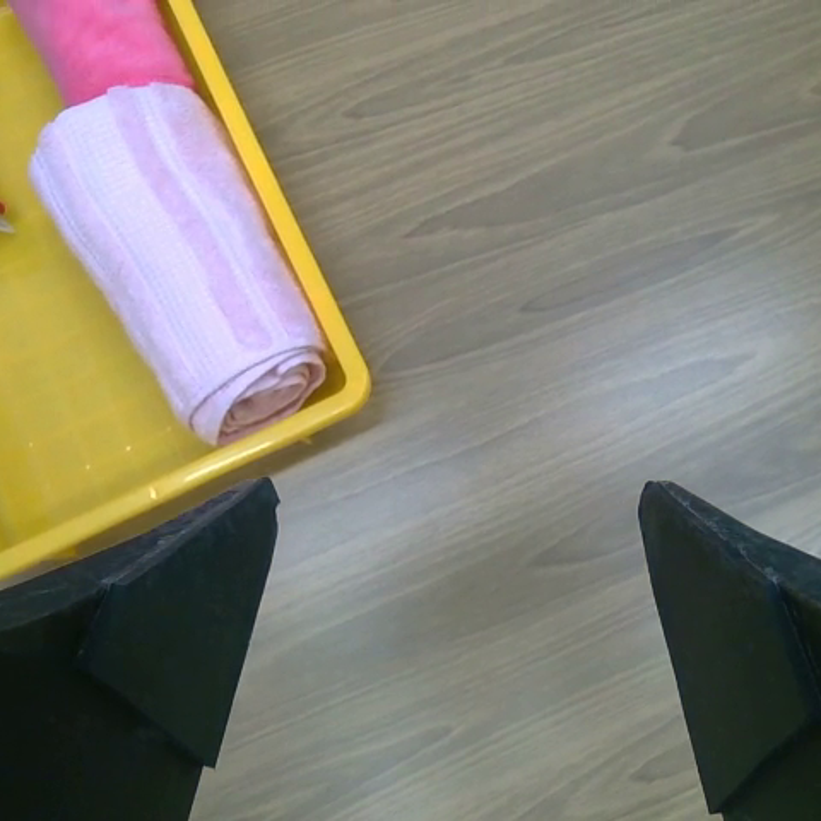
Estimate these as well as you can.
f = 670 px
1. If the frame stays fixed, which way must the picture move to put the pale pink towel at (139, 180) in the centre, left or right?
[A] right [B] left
[A] right
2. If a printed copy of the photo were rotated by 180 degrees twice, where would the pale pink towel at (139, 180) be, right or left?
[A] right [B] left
[B] left
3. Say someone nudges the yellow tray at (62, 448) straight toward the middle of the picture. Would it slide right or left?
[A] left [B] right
[B] right
